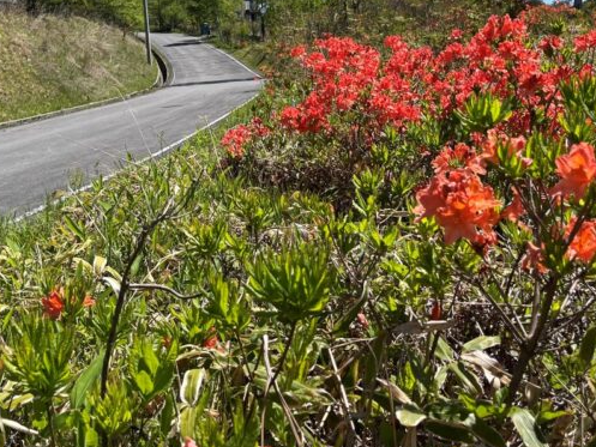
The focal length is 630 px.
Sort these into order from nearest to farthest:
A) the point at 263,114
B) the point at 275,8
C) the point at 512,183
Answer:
the point at 512,183 < the point at 263,114 < the point at 275,8

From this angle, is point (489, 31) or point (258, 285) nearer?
point (258, 285)

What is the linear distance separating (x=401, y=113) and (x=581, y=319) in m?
1.96

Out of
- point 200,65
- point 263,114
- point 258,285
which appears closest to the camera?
point 258,285

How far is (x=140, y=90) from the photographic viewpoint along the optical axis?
78.9 ft

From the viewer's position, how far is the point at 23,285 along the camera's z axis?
2.42 m

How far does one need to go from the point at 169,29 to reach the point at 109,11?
38357mm

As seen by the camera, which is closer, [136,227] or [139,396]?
[139,396]

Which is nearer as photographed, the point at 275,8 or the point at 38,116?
the point at 38,116

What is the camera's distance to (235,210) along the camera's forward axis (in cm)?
301

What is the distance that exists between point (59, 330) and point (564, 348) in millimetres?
1216

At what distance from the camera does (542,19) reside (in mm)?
13732

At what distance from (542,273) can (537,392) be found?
1.47 feet

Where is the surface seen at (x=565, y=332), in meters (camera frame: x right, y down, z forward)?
(0.66, 0.26, 1.76)

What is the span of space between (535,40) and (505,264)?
260cm

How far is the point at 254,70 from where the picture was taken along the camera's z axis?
1307 inches

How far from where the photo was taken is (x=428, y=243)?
63.4 inches

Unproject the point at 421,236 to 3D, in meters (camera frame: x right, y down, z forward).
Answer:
(0.34, 0.03, 1.90)

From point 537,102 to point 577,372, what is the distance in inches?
59.3

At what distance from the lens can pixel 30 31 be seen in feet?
72.1

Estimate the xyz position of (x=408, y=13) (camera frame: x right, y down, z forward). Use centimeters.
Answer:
(367, -708, 2117)

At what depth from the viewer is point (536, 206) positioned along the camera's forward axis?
167 cm

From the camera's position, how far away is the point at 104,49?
89.8ft
